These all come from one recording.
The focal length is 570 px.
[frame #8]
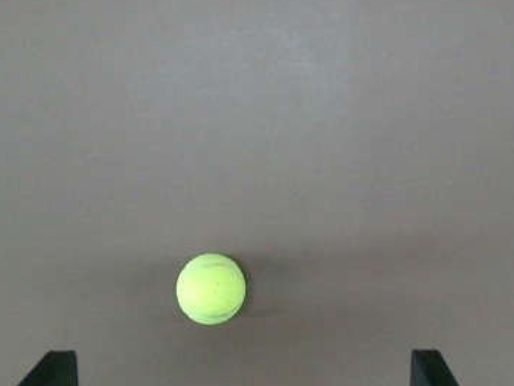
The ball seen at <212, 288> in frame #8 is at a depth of 52 cm.
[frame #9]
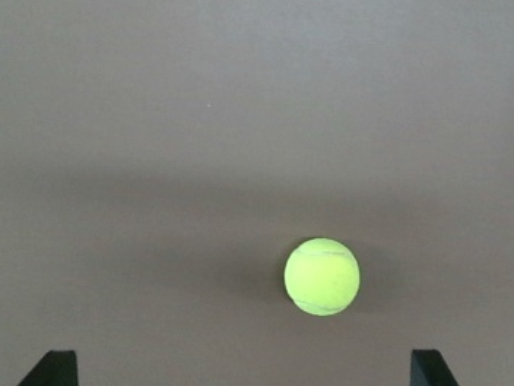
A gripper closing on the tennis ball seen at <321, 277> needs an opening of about 7 cm.
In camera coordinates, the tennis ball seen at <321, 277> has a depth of 47 cm.
